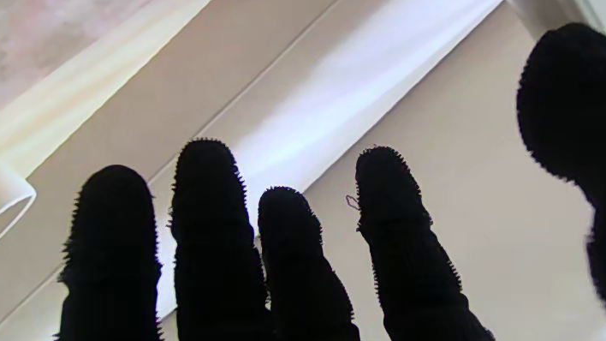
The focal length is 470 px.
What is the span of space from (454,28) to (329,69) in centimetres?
9.5

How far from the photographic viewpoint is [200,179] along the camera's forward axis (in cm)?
11.3

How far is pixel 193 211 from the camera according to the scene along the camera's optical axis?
108mm

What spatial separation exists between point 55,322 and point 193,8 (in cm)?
23.4

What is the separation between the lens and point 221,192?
0.111 metres

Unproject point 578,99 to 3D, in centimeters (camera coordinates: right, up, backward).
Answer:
(4.4, 1.1, -7.1)

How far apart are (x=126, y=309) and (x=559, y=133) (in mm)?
87

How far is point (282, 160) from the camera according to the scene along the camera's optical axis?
336mm

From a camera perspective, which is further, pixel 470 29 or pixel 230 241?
pixel 470 29

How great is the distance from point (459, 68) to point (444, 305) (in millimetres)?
266

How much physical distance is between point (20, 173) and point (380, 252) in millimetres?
310

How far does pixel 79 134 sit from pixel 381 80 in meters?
0.215

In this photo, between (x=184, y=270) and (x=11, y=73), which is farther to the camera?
(x=11, y=73)

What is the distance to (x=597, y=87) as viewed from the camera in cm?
7.0

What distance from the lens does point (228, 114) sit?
32.9 centimetres

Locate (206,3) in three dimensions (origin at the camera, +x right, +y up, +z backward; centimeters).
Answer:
(-6.8, 12.0, -34.2)

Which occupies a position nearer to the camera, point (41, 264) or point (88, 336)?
point (88, 336)

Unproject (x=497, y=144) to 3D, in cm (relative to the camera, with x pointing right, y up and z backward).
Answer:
(13.8, 1.9, -32.2)

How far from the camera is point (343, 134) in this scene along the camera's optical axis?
0.340 meters

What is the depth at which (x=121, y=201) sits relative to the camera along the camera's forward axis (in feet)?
0.359

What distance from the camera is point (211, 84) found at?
0.333 meters
